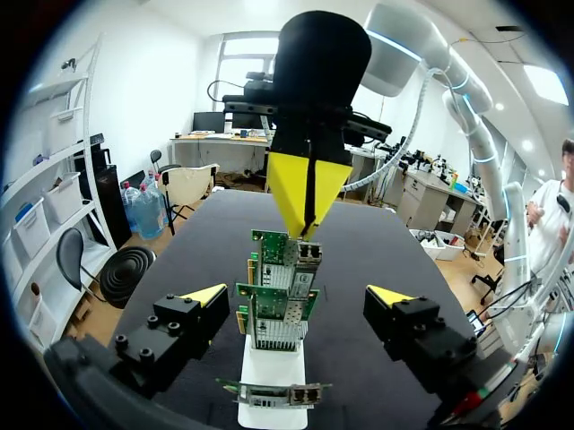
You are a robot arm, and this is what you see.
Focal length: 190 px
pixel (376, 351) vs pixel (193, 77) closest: pixel (376, 351)
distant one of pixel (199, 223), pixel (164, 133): pixel (164, 133)
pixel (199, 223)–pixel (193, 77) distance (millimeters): 3217
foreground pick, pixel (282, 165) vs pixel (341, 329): pixel (282, 165)
